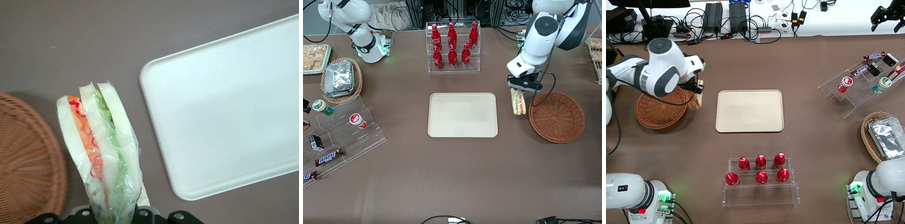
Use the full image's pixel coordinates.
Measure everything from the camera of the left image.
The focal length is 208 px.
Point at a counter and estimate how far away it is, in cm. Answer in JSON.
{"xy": [66, 41], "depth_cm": 38.5}
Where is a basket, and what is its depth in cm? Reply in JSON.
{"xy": [5, 165], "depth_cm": 38.3}
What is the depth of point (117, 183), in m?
0.133
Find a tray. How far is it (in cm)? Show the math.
Position in the image: (227, 111)
Edges: (218, 40), (261, 180)
Size in the image = sqrt((261 - 218)^2 + (180 - 40)^2) = 146 px
True size ≈ 26.8 cm
Depth = focal length * true size / size in the image = 208 * 26.8 / 146 = 38.2 cm
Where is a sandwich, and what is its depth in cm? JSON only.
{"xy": [102, 159], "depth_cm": 14.0}
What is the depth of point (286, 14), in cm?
36.8
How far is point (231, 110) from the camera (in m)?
0.377
